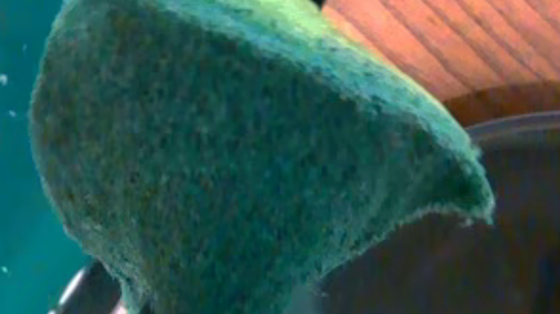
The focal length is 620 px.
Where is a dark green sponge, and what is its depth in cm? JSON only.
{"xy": [240, 145], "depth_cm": 7.4}
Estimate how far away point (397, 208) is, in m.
0.076
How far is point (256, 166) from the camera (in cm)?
7.4
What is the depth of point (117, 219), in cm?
8.1
